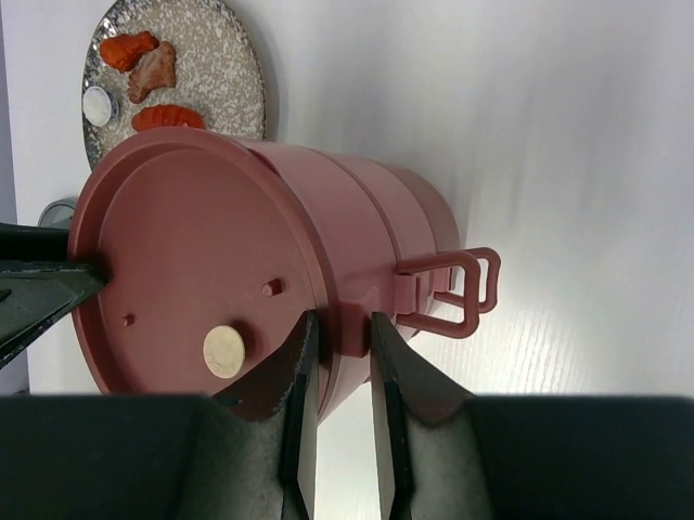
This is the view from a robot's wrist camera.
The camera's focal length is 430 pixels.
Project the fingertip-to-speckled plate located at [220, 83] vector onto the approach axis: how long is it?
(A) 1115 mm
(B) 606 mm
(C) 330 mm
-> C
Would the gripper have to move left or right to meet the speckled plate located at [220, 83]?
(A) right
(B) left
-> B
